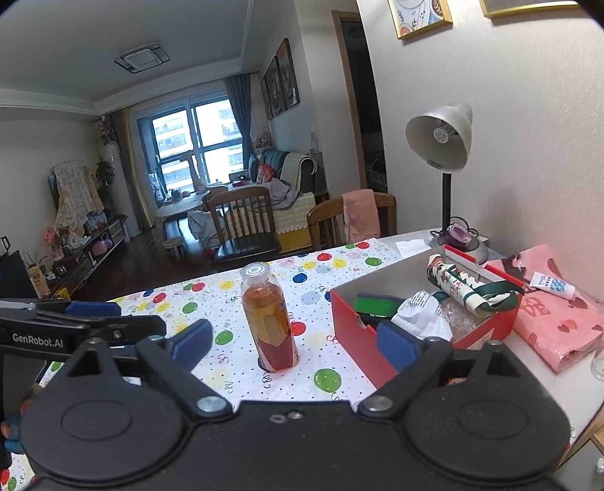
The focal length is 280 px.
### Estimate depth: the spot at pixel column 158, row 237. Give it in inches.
159.2 in.

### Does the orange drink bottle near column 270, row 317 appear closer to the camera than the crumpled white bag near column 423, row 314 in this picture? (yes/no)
No.

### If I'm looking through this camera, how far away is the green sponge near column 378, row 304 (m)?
0.390 m.

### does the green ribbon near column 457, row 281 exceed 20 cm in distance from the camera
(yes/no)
Yes.

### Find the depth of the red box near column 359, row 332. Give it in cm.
40.1 cm.

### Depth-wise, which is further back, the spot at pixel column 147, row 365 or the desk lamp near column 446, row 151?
The desk lamp near column 446, row 151.

